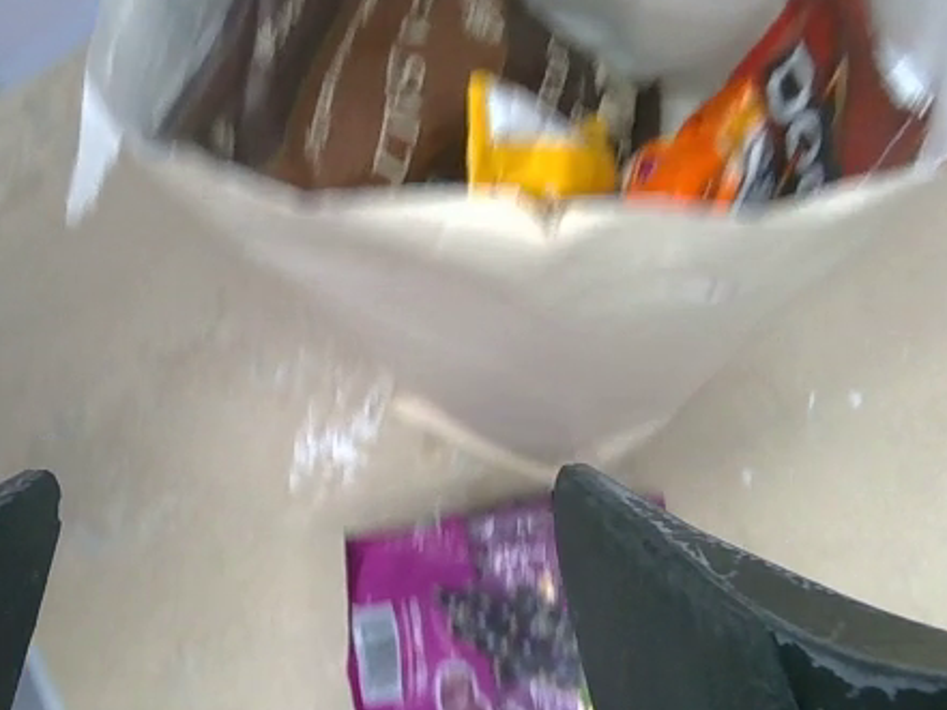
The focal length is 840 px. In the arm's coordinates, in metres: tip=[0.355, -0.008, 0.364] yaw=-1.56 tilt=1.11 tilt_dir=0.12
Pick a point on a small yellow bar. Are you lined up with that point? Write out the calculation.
Small yellow bar: pixel (533, 153)
Spot straight below the gripper: (449, 540)
Gap right in the picture ≈ 0.050 m
Gap up in the picture ≈ 0.148 m
Picture right, in the arm's axes = (cos(yaw), sin(yaw)) = (cos(-1.56), sin(-1.56)) = (0.011, -1.000)
Picture up, in the arm's axes = (-sin(yaw), cos(yaw)) = (1.000, 0.011)
Move = gap right × picture right + gap up × picture up = 0.050 × (0.011, -1.000) + 0.148 × (1.000, 0.011) = (0.149, -0.048) m
Target = tip + move = (0.355, -0.008) + (0.149, -0.048) = (0.504, -0.056) m
Distance to move = √(0.149² + (-0.048)²) = 0.157 m
Lined up (within 0.02 m)? 0.157 ≥ 0.02, so no
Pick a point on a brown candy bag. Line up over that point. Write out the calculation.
Brown candy bag: pixel (340, 37)
Spot straight below the gripper: (449, 540)
Gap right in the picture ≈ -0.022 m
Gap up in the picture ≈ 0.184 m
Picture right, in the arm's axes = (cos(yaw), sin(yaw)) = (cos(-1.56), sin(-1.56)) = (0.011, -1.000)
Picture up, in the arm's axes = (-sin(yaw), cos(yaw)) = (1.000, 0.011)
Move = gap right × picture right + gap up × picture up = -0.022 × (0.011, -1.000) + 0.184 × (1.000, 0.011) = (0.184, 0.024) m
Target = tip + move = (0.355, -0.008) + (0.184, 0.024) = (0.539, 0.016) m
Distance to move = √(0.184² + 0.024²) = 0.186 m
Lined up before the move (within 0.02 m)? 0.186 ≥ 0.02, so no
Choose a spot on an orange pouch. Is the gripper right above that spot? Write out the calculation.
Orange pouch: pixel (726, 123)
Spot straight below the gripper: (449, 540)
Gap right in the picture ≈ 0.130 m
Gap up in the picture ≈ 0.166 m
Picture right, in the arm's axes = (cos(yaw), sin(yaw)) = (cos(-1.56), sin(-1.56)) = (0.011, -1.000)
Picture up, in the arm's axes = (-sin(yaw), cos(yaw)) = (1.000, 0.011)
Move = gap right × picture right + gap up × picture up = 0.130 × (0.011, -1.000) + 0.166 × (1.000, 0.011) = (0.167, -0.128) m
Target = tip + move = (0.355, -0.008) + (0.167, -0.128) = (0.522, -0.136) m
Distance to move = √(0.167² + (-0.128)²) = 0.210 m
Lined up (within 0.02 m)? 0.210 ≥ 0.02, so no
